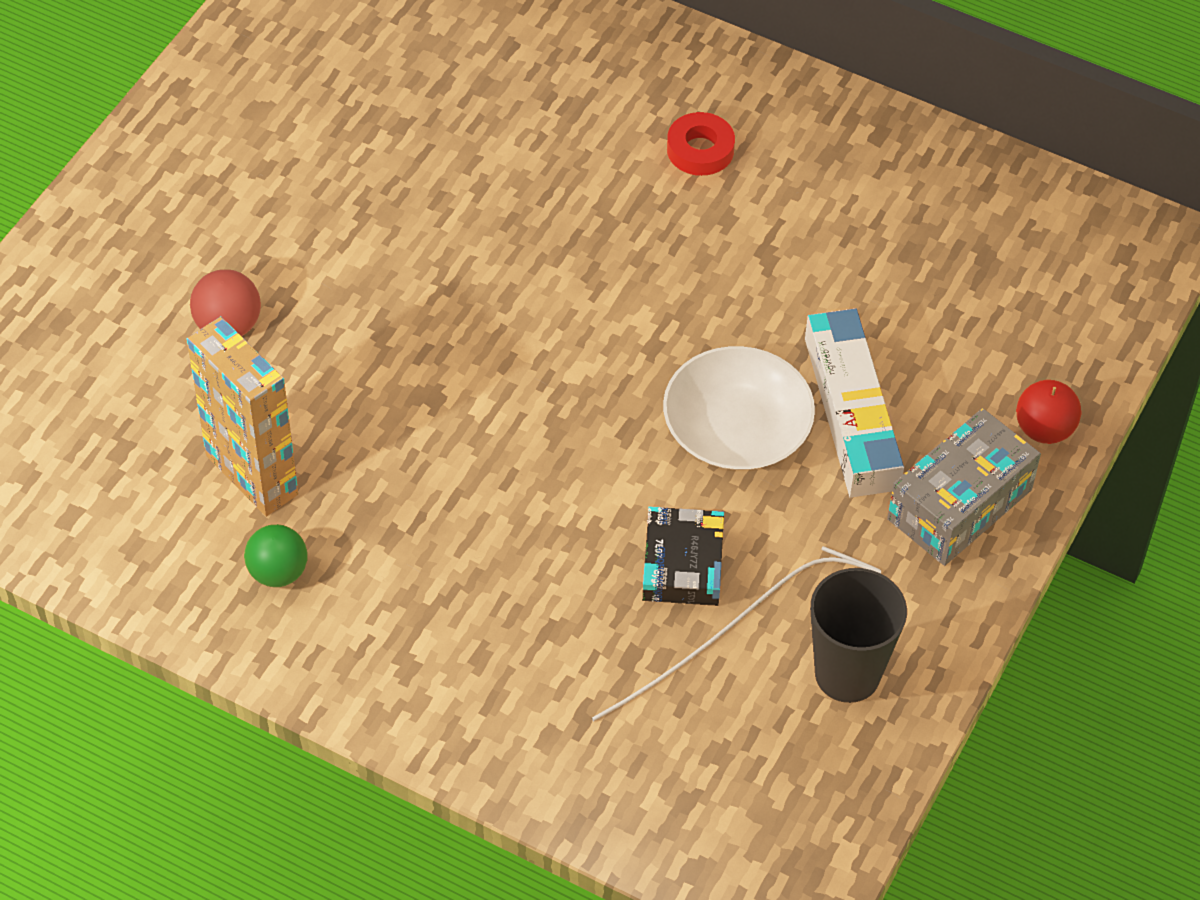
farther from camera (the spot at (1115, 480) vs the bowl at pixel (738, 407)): The spot at (1115, 480).
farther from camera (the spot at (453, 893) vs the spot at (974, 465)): The spot at (453, 893).
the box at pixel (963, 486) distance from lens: 2.62 metres.
